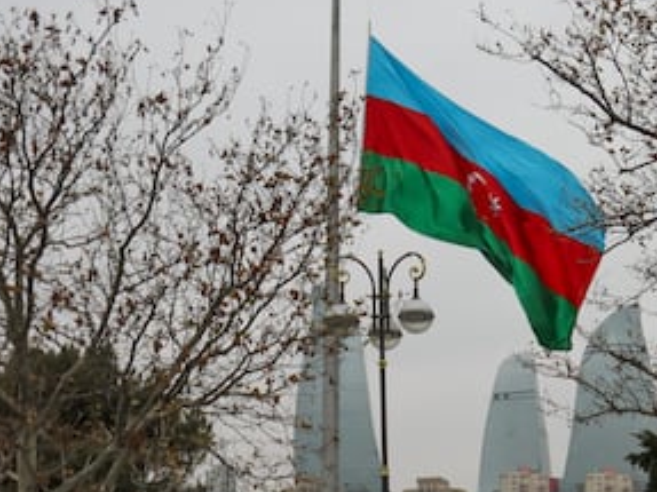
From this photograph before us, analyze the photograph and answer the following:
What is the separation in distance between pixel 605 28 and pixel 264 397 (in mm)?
6078

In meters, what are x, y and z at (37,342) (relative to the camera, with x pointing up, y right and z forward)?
(-1.13, -3.33, 16.84)

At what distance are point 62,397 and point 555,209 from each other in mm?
10714

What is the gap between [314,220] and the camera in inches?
641

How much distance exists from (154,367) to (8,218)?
2299mm

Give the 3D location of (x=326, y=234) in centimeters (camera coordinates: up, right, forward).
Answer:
(13, -1, 1663)

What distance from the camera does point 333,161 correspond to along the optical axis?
650 inches

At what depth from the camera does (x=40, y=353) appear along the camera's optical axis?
17073 millimetres

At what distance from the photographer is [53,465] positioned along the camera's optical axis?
16.7 meters

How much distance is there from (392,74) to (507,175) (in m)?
2.81

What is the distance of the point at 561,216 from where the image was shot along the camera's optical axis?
77.9 ft

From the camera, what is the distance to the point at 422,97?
24.8 metres

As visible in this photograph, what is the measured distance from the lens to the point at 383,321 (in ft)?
78.6

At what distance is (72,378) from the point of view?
15983 millimetres

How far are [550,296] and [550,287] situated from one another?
167 millimetres

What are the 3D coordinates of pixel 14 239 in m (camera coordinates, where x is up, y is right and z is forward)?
(0.06, -3.46, 16.35)

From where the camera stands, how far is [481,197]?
23.7 meters
